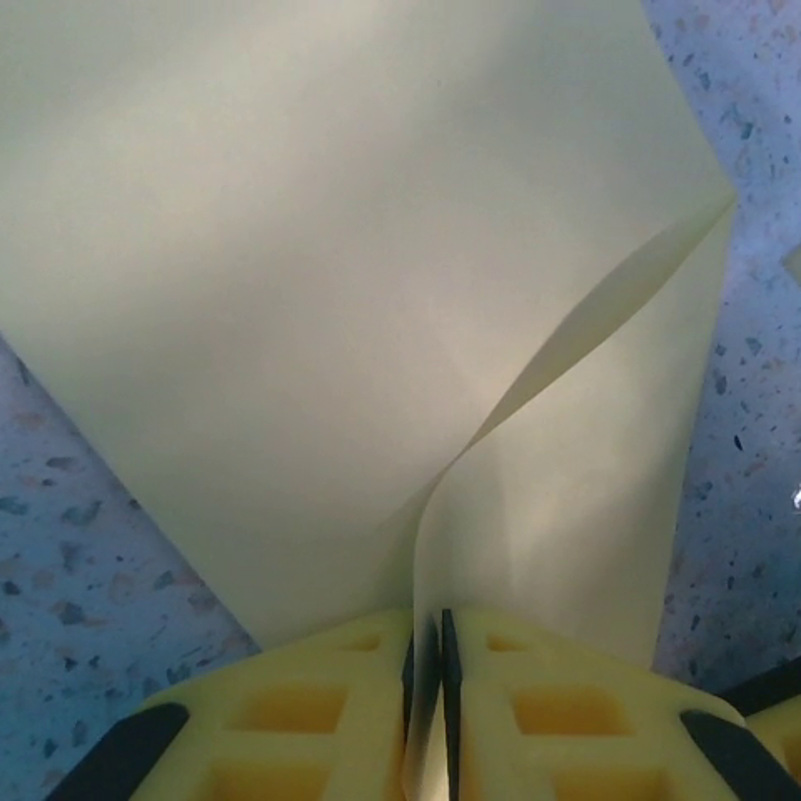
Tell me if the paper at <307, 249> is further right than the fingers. no
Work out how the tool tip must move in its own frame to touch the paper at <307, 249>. left by 1.6 cm, up by 5.2 cm, forward by 1.5 cm
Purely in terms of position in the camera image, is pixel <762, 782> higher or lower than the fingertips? lower
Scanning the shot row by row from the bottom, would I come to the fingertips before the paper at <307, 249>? yes
